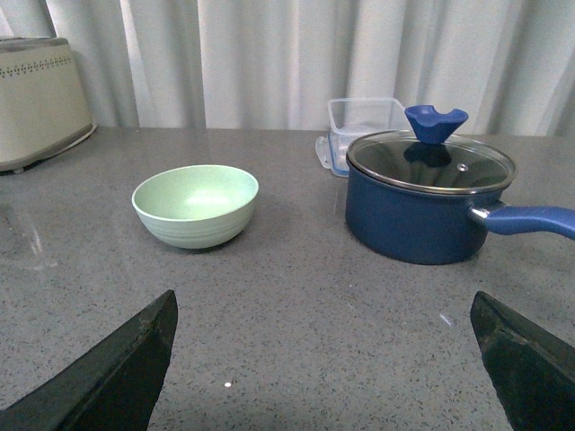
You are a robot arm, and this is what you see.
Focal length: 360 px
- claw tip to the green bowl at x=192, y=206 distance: 37.2 centimeters
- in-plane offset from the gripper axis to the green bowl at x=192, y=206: left: 12.8 centimeters and down: 14.1 centimeters
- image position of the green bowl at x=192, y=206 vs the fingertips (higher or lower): higher
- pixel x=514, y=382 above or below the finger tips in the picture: below
